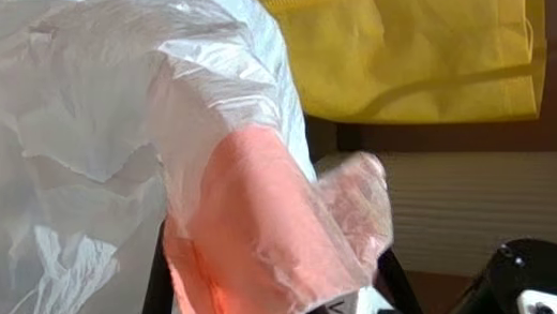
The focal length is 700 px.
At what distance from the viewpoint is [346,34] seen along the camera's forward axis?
30.94 inches

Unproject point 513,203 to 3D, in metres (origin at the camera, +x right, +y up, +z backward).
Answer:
(0.244, -0.052, -0.795)

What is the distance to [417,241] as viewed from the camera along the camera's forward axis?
33.77 inches

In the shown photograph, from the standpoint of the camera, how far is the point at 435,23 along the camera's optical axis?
0.745m

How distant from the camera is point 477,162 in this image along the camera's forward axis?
0.833 meters

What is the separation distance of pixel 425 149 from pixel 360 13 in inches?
8.56

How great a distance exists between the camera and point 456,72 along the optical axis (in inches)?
29.63

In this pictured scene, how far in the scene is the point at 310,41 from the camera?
0.799 m

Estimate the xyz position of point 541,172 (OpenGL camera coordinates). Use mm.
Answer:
(269, -19, -792)

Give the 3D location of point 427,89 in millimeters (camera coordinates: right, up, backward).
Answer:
(149, 67, -773)

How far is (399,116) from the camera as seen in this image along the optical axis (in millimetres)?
799

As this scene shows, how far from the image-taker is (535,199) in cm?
78.3

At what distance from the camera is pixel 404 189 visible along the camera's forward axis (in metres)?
0.864
